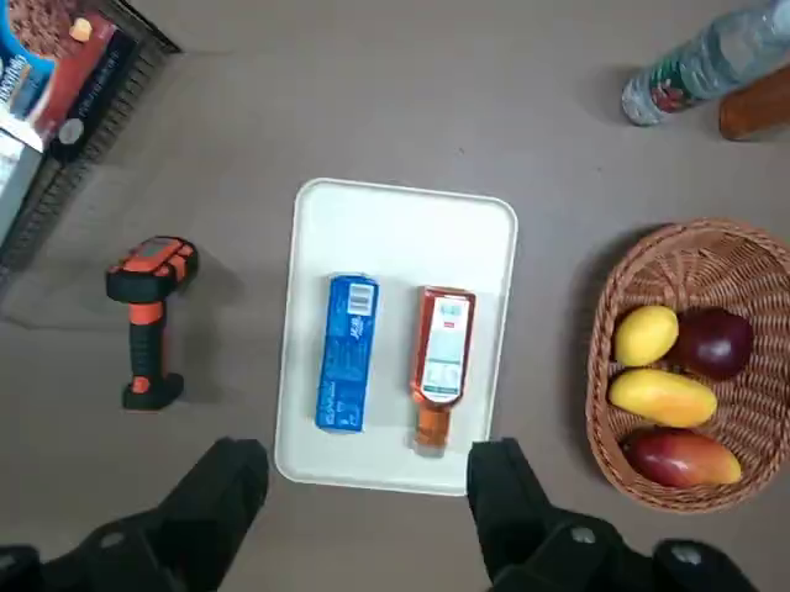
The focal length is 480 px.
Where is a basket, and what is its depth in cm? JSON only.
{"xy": [752, 426], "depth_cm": 58.5}
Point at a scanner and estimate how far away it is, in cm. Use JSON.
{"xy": [147, 323], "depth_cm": 49.3}
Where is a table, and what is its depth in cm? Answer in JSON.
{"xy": [370, 542], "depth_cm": 62.2}
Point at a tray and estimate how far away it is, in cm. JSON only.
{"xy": [396, 228], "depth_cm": 57.5}
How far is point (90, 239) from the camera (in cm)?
57.0
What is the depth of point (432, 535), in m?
0.623
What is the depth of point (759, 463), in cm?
57.0
